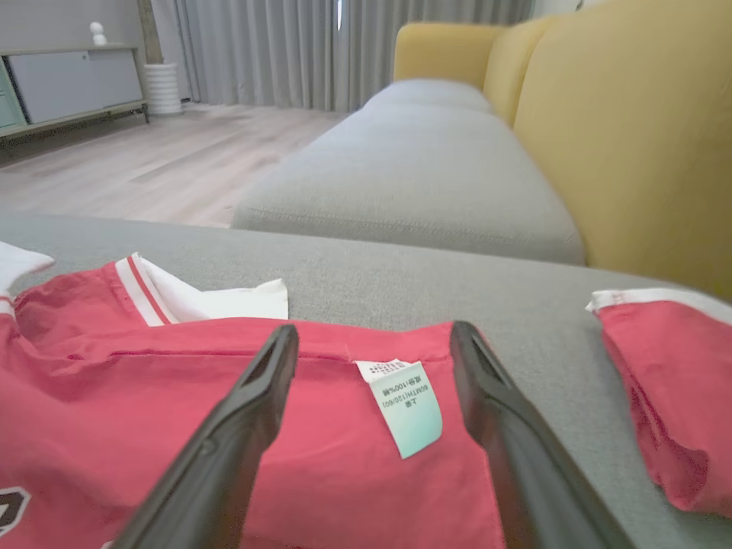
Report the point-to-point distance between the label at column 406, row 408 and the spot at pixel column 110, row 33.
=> 140.3 inches
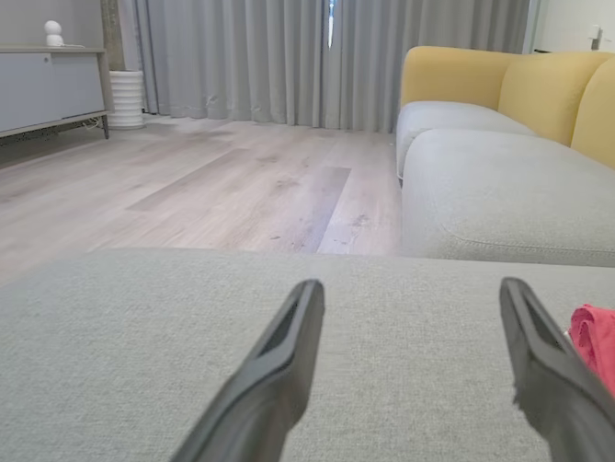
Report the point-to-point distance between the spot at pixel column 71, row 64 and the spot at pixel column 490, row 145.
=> 88.6 inches
